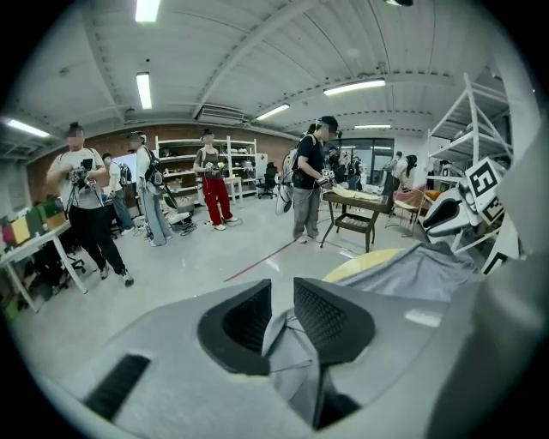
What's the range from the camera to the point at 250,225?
7.3 feet

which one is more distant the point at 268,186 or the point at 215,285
the point at 268,186

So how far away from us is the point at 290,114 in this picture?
12.6 feet

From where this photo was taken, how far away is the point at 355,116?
11.1 feet

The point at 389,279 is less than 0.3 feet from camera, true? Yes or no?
no

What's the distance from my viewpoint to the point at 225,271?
3.9 feet

